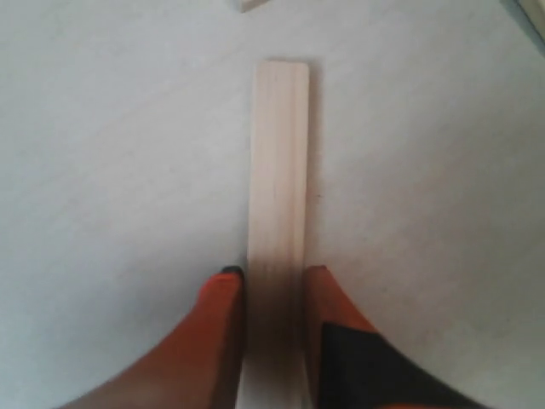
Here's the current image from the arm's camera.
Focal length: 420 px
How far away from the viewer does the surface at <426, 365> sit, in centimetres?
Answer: 13.4 centimetres
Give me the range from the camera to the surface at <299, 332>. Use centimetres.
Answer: 11.2 centimetres
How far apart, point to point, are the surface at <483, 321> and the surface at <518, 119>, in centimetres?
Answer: 7.1 centimetres
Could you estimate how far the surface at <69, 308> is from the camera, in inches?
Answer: 4.9 inches
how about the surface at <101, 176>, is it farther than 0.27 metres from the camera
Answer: nope
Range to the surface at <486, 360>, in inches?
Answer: 5.4 inches
